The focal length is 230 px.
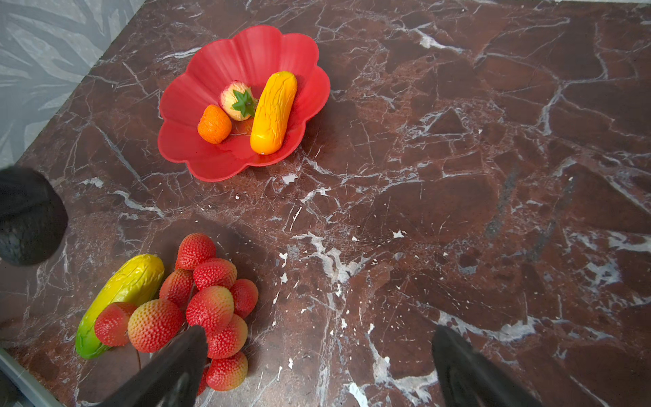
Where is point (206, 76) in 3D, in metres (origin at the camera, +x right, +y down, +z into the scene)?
(-0.181, -0.196, 0.377)

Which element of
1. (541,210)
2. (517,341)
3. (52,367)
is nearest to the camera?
(517,341)

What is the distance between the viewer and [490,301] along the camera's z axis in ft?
0.753

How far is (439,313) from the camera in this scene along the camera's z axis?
234 millimetres

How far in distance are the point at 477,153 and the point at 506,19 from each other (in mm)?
226

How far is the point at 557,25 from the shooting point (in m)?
0.322

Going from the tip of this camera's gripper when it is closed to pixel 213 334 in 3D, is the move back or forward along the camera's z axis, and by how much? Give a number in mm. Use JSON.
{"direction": "forward", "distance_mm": 102}

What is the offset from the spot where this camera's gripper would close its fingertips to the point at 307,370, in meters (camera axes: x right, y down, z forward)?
(-0.009, 0.111, 0.144)

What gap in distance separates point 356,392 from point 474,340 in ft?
0.407

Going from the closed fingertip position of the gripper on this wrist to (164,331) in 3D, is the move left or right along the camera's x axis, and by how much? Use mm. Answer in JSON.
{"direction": "left", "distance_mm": 127}

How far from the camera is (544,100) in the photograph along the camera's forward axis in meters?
0.290

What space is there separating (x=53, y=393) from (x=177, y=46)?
0.559 metres

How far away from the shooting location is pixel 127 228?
1.122 ft

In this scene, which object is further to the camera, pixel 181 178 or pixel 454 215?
pixel 181 178

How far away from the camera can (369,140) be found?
12.47 inches

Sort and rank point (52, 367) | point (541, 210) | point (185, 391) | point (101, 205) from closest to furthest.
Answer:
point (185, 391)
point (541, 210)
point (52, 367)
point (101, 205)

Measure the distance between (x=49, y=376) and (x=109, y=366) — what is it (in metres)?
0.087

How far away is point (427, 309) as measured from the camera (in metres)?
0.237

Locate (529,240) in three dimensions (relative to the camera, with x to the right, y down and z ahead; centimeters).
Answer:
(22.3, 3.6, 24.1)

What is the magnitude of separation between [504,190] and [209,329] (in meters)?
0.332

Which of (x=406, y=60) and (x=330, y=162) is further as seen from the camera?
(x=406, y=60)

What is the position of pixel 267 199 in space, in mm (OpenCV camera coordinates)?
(-69, -6, 315)

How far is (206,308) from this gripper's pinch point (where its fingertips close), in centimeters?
13.5

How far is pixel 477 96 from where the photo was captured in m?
0.309

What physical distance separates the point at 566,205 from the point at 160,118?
0.590 m

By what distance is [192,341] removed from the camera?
3.32 inches
